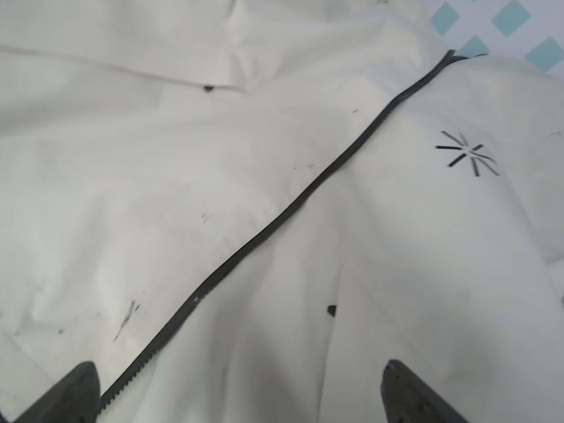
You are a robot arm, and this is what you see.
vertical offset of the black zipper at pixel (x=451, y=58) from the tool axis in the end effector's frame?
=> Up: 7.7 centimetres
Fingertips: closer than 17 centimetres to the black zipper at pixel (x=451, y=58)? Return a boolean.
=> False
